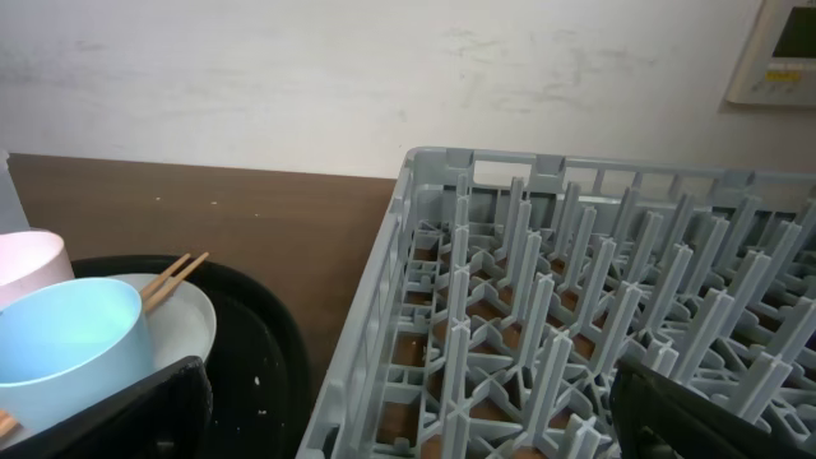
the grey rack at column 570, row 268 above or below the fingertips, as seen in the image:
above
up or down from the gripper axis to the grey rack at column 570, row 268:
down
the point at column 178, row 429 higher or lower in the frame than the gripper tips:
lower
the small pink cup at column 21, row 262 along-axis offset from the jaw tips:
17 cm
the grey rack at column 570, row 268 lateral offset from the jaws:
15 cm right
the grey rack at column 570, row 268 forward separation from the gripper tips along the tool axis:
26 cm
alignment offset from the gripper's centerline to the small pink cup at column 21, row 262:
27 cm left; 7 cm down
